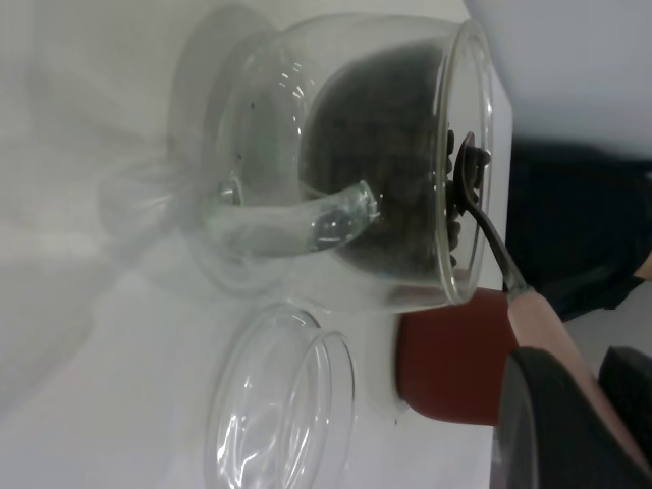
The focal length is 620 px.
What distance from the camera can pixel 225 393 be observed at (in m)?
0.23

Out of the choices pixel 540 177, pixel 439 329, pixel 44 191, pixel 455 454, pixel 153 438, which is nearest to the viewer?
pixel 44 191

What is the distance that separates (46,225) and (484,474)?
81.5cm

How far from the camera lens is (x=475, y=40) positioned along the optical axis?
193mm

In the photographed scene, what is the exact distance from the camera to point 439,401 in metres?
0.40

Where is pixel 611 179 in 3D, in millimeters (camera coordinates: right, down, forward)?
(491, -127, 1109)

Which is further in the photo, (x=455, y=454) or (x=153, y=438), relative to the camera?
(x=455, y=454)

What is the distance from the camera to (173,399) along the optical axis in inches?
7.85

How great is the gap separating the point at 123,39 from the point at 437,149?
0.294 feet

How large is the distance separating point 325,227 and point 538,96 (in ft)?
2.47

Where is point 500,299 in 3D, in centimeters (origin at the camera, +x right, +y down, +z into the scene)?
(10.9, 3.1, 40.8)

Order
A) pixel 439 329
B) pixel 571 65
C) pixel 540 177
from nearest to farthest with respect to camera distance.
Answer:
pixel 439 329 → pixel 571 65 → pixel 540 177

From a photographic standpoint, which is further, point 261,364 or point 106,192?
point 261,364

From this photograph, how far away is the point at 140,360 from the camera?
0.602 feet

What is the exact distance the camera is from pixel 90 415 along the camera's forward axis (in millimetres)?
167

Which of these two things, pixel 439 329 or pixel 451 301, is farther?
pixel 439 329

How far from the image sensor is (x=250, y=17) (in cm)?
22.7

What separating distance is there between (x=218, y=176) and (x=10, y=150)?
7.6 cm

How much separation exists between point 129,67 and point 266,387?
5.37 inches

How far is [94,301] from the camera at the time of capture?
166mm

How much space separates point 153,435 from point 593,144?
987mm

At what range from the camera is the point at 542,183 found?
1.12m

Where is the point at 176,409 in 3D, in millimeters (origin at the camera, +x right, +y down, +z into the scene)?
(-50, 50, 201)
